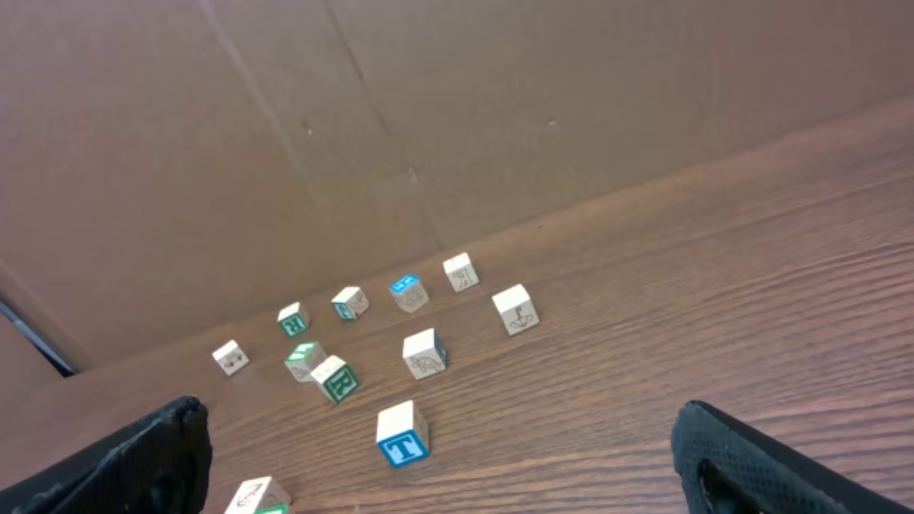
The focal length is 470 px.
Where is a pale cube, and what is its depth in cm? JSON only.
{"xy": [423, 349], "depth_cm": 40.8}
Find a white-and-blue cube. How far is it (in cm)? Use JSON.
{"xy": [410, 297], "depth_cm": 52.9}
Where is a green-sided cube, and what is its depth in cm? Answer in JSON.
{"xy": [306, 357], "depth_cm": 48.6}
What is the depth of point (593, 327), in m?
0.386
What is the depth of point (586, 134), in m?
0.551
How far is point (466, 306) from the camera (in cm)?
49.9
